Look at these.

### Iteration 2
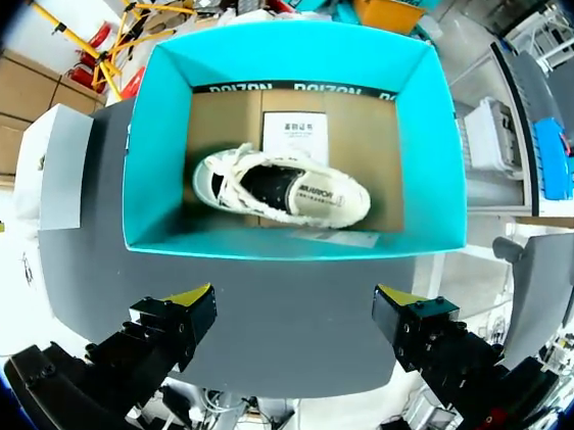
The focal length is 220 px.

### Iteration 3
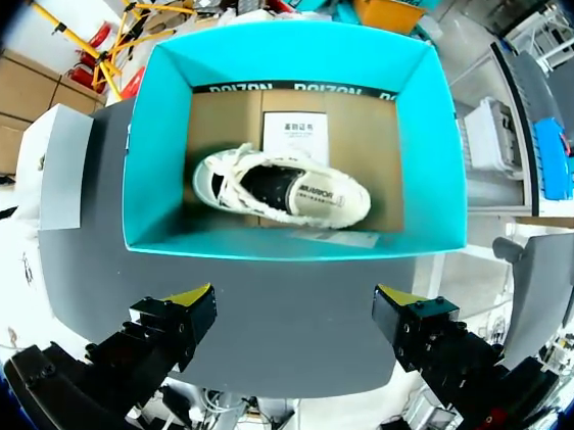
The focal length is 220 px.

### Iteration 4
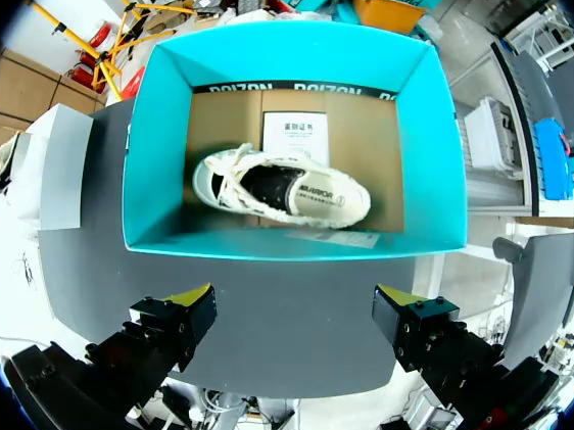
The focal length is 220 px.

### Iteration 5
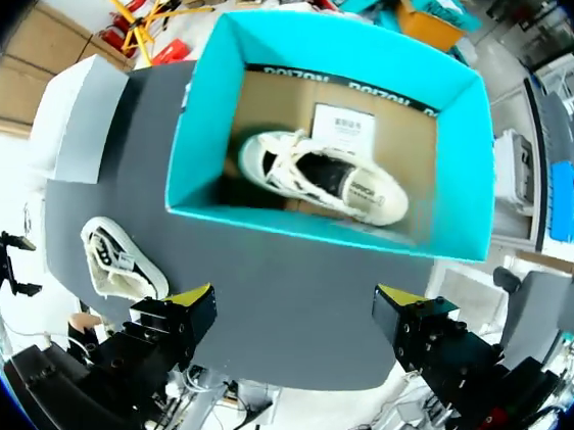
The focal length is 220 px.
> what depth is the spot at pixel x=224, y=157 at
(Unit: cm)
34.5 cm, roughly.
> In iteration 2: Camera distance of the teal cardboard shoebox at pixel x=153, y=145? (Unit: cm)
The depth is 24.5 cm.
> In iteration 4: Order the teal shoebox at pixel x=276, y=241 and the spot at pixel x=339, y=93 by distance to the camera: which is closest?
the teal shoebox at pixel x=276, y=241
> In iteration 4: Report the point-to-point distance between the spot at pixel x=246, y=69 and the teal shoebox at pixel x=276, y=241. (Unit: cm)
I'd say 27.0 cm.
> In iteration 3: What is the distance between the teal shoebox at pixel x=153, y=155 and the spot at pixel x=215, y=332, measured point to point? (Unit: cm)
The distance is about 33.0 cm.
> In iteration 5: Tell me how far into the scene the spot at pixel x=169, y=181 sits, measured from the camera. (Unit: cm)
The depth is 20.3 cm.
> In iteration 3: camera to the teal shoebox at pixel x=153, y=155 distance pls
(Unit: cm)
Its depth is about 25.1 cm.
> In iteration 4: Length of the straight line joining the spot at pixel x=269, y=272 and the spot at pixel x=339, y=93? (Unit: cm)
Roughly 33.7 cm.
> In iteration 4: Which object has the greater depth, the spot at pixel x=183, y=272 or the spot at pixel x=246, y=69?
The spot at pixel x=183, y=272 sits farther back.
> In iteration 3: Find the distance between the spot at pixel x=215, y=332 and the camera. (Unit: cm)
That's 35.8 cm.
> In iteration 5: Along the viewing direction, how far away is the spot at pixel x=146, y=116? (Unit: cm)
The camera is 36.3 cm from the spot at pixel x=146, y=116.
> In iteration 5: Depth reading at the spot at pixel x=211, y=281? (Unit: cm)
It's 36.9 cm away.
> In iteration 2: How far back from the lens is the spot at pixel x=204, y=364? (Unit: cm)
Around 36.1 cm.
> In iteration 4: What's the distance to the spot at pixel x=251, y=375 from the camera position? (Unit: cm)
It's about 35.8 cm away.
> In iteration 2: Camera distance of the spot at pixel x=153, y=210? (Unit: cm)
Looks like 25.6 cm.
